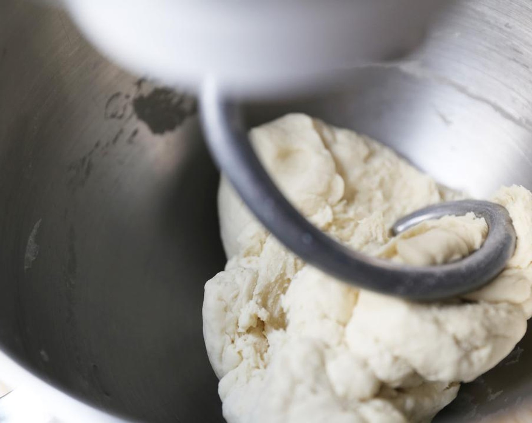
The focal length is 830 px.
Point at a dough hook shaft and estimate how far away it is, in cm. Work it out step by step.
Position in the image: (334, 252)
Edge pixels: (211, 152), (483, 284)
Apparent span = √((483 - 211)² + (284 - 152)²) = 302 px
Real span ≈ 10.5 cm
Distance = focal length × real span / apparent span = 830 × 10.5 / 302 = 28.9 cm
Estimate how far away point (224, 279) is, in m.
0.364
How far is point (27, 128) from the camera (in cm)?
37.2
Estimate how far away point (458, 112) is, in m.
0.428
